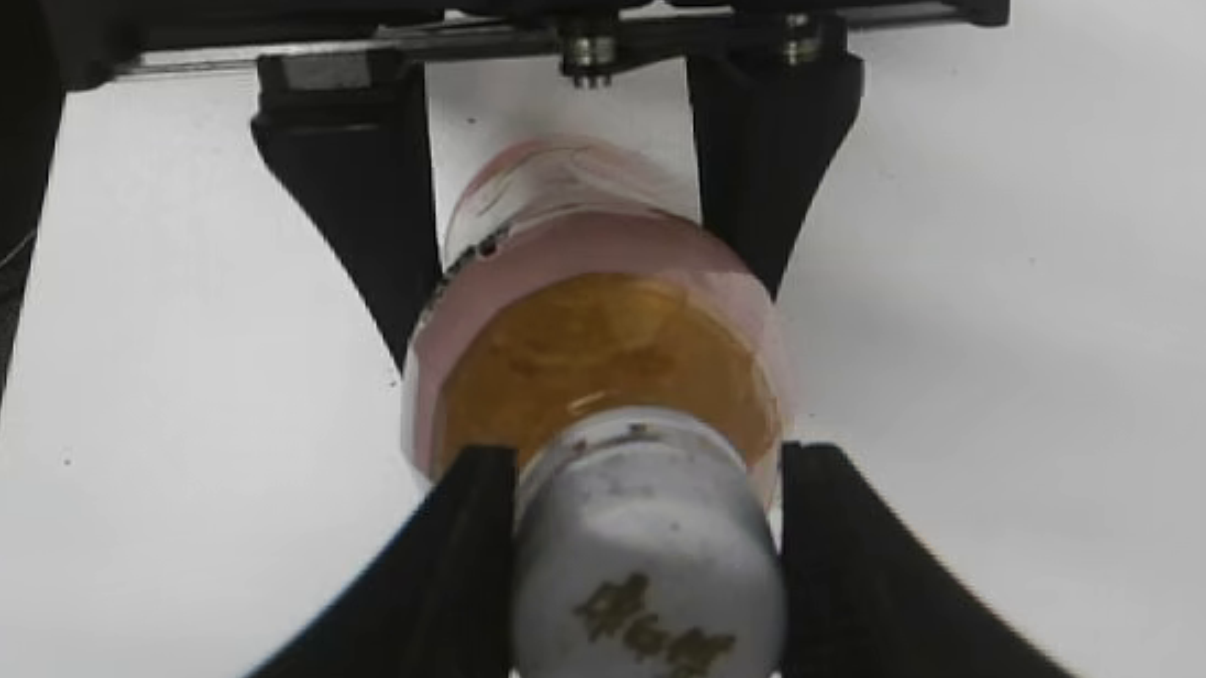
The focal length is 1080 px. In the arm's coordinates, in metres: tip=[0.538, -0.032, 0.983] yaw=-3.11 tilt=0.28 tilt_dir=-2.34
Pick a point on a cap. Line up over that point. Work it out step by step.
Cap: at (652, 610)
Going straight down, the gripper lands at: (652, 529)
Offset right in the image ≈ -0.004 m
Offset up in the image ≈ 0.000 m
Image right, in the arm's axes = (cos(yaw), sin(yaw)) = (cos(-3.11), sin(-3.11)) = (-1.000, -0.032)
Image up, in the arm's axes = (-sin(yaw), cos(yaw)) = (0.032, -1.000)
Move = offset right · image right + offset up · image up = -0.004 · (-1.000, -0.032) + 0.000 · (0.032, -1.000) = (0.004, 0.000) m
Target = tip + move = (0.538, -0.032) + (0.004, 0.000) = (0.542, -0.032) m
Distance to move = √(0.004² + 0.000²) = 0.004 m
Lined up before moving (within 0.02 m)? 0.004 < 0.02, so yes
